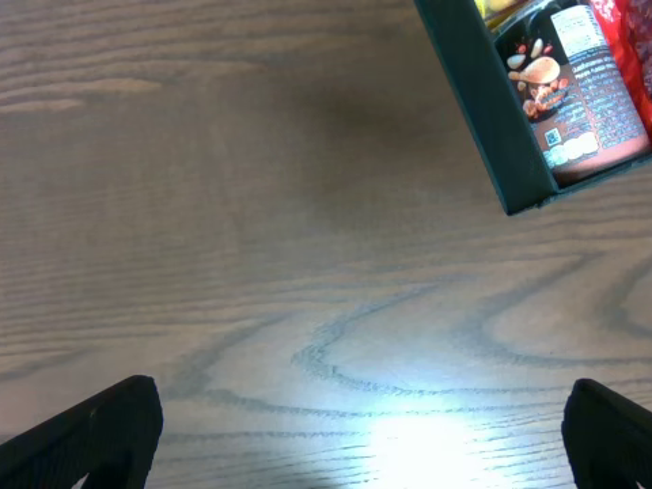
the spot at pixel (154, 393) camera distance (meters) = 0.100
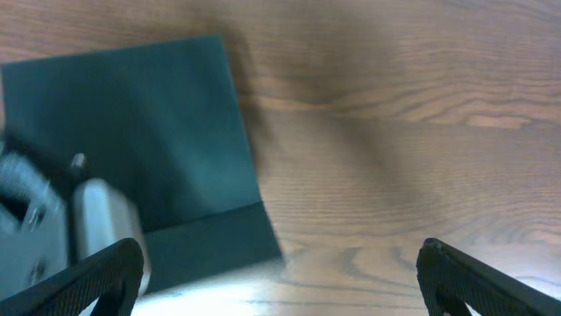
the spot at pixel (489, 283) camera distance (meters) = 0.068
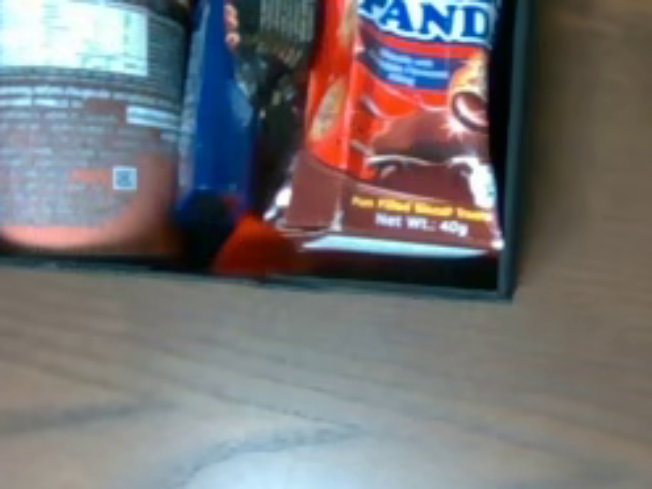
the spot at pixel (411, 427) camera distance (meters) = 0.354
